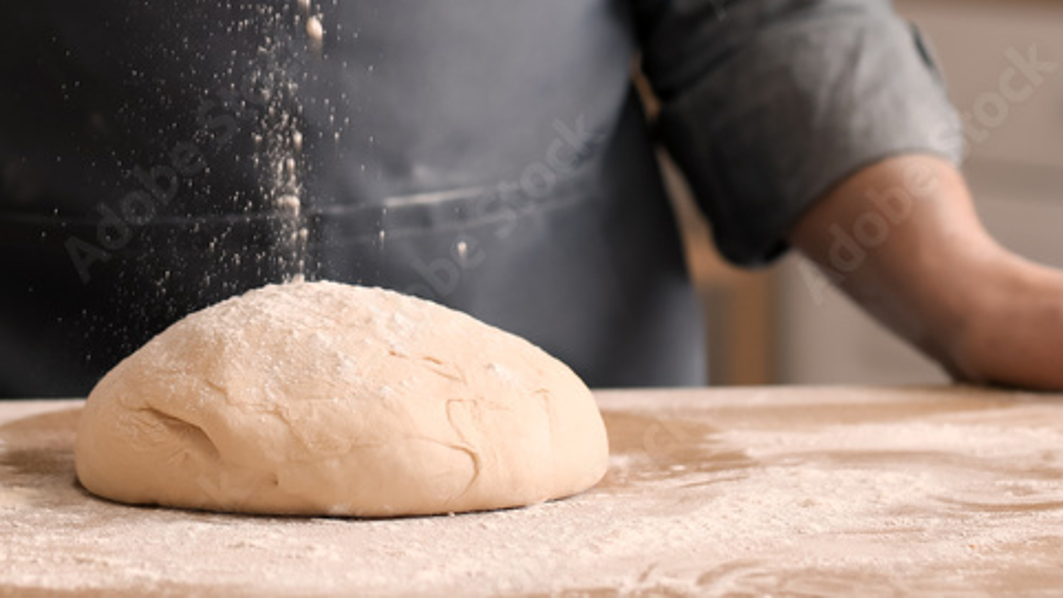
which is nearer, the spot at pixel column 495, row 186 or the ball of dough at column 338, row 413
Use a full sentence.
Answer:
In the comparison between the spot at pixel column 495, row 186 and the ball of dough at column 338, row 413, the closer to the camera is the ball of dough at column 338, row 413.
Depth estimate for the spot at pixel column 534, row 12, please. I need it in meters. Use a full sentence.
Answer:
The spot at pixel column 534, row 12 is at a depth of 1.54 metres.
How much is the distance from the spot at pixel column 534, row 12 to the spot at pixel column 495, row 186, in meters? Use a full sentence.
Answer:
The direct distance between the spot at pixel column 534, row 12 and the spot at pixel column 495, row 186 works out to 0.08 metres.
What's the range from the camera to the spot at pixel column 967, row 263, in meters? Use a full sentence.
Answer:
The z-distance from the camera to the spot at pixel column 967, row 263 is 1.50 metres.
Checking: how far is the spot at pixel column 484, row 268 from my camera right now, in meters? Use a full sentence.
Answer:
Seen from the camera, the spot at pixel column 484, row 268 lies at a depth of 1.52 metres.
